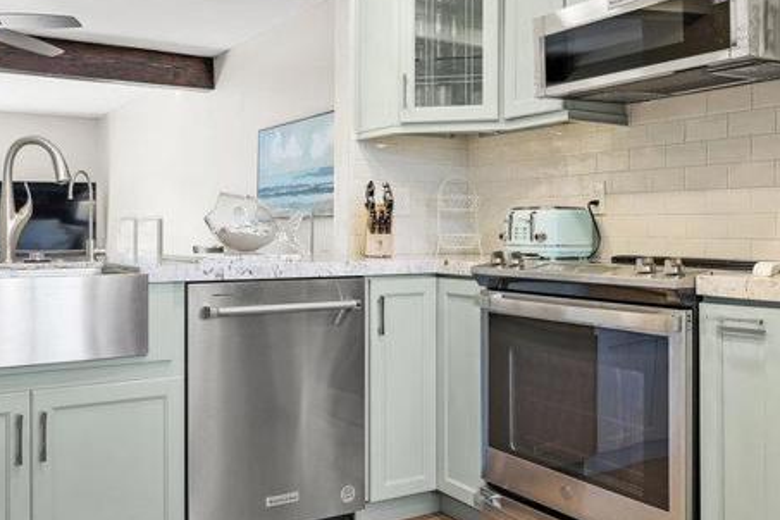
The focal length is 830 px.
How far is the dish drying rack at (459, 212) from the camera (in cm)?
356.8
